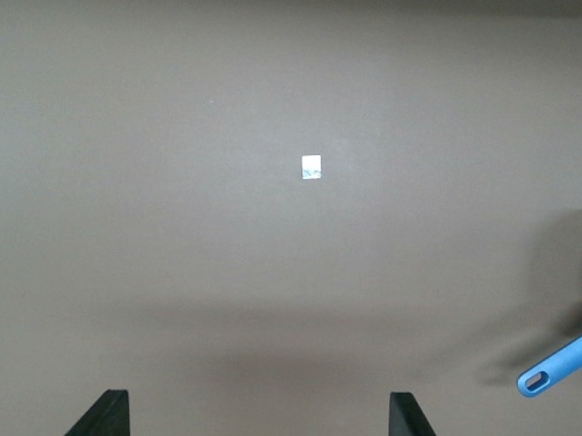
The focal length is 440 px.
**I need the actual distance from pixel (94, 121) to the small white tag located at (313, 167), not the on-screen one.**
30.0cm

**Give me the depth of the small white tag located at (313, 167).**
59.4cm

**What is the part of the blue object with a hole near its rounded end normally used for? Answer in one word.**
Hanging

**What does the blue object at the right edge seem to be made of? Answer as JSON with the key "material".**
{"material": "plastic"}

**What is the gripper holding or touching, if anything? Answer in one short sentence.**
The gripper does not appear to be holding or touching anything.

